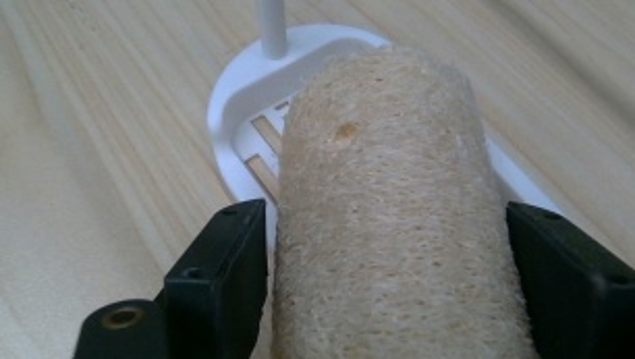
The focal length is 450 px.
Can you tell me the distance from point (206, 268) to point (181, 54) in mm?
107

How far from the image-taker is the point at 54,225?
0.129m

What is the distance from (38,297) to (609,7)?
0.717ft

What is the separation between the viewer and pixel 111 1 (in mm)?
167

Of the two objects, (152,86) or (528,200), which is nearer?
(528,200)

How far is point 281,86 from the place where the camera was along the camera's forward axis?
0.143m

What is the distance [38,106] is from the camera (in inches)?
5.76

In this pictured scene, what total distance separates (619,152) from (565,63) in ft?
0.126

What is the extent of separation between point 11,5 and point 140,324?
15.4 cm

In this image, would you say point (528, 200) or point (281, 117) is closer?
point (528, 200)

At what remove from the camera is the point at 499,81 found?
0.156 m

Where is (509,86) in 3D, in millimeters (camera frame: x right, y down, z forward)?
(67, -32, 155)

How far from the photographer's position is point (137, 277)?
4.81 inches

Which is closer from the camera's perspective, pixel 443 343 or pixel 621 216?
pixel 443 343

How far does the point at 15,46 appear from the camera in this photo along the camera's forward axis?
157mm

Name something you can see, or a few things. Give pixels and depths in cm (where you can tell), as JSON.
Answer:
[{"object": "loofah sponge", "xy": [399, 252]}, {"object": "white rack", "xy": [247, 106], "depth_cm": 13.9}]

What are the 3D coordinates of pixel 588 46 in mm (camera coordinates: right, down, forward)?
(100, -49, 163)

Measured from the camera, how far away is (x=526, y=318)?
0.077 m
